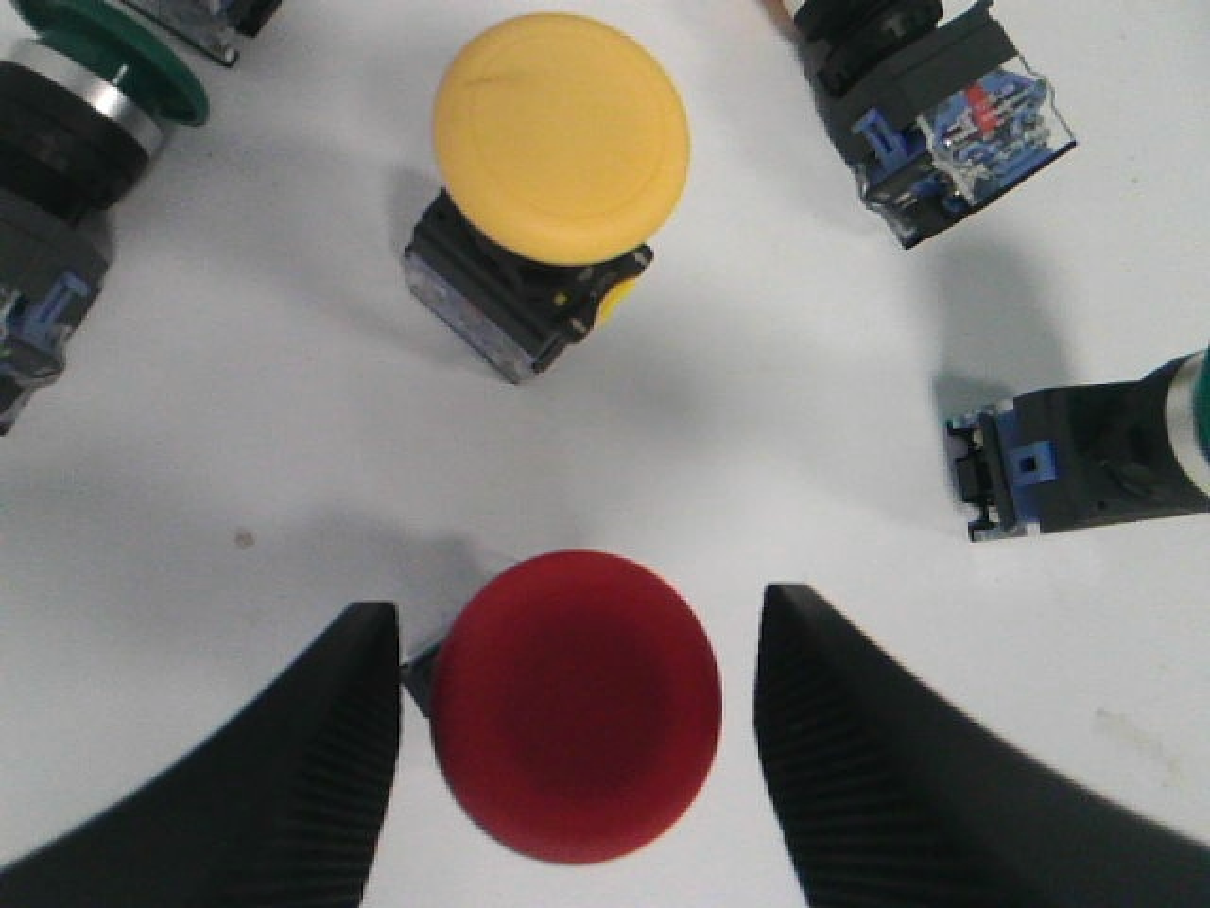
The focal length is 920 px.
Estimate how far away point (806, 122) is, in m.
0.234
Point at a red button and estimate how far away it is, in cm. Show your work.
Location: (577, 706)
Endpoints: (527, 560), (625, 856)
Size in pixels = √((625 - 527)² + (856 - 560)²) = 312 px
Physical size ≈ 4.0 cm
Distance = focal length · physical size / size in pixels = 920 · 4.0 / 312 = 11.8 cm
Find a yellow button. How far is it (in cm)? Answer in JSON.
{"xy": [560, 137], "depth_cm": 13.7}
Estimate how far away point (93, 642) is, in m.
0.181
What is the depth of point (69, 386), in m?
0.189
